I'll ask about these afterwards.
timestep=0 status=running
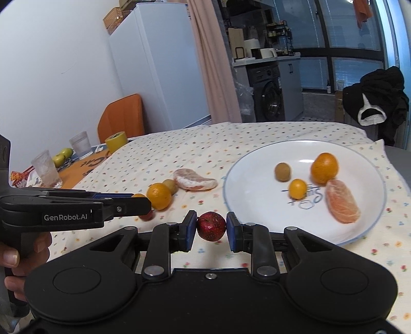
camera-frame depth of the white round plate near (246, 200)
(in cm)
The camera is 24cm from the white round plate near (246, 200).
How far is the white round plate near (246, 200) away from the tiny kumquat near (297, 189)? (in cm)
Approximately 7cm.
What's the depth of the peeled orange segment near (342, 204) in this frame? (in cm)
Approximately 17cm.
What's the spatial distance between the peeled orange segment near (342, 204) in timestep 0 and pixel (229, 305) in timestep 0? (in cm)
I get 19cm.
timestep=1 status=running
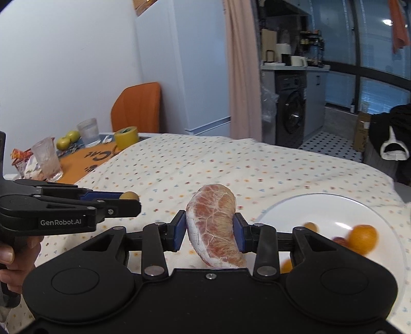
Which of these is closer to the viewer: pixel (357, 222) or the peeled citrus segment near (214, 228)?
The peeled citrus segment near (214, 228) sits closer.
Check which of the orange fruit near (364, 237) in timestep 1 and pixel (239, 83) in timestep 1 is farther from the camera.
Looks like pixel (239, 83) in timestep 1.
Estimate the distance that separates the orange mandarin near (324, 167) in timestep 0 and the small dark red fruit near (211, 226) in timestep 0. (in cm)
~18cm
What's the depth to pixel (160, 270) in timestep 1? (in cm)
Its depth is about 6cm.
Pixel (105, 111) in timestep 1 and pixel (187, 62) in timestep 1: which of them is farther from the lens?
Pixel (105, 111) in timestep 1, I'd say.
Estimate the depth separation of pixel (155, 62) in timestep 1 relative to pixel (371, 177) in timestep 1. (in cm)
Approximately 72cm.
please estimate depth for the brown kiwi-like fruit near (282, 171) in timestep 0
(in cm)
I'd estimate 26cm.
